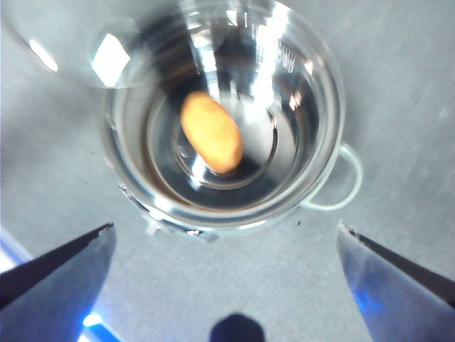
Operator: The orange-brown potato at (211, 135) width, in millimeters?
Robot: Approximately 53 millimeters.
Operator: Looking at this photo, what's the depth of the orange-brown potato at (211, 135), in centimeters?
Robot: Approximately 33.9 centimeters.
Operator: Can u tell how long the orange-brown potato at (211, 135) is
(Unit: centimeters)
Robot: Approximately 9.5 centimeters.
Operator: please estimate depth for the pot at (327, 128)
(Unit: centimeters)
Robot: Approximately 31.8 centimeters.
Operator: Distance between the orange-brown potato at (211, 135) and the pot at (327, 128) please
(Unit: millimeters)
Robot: Approximately 118 millimeters.
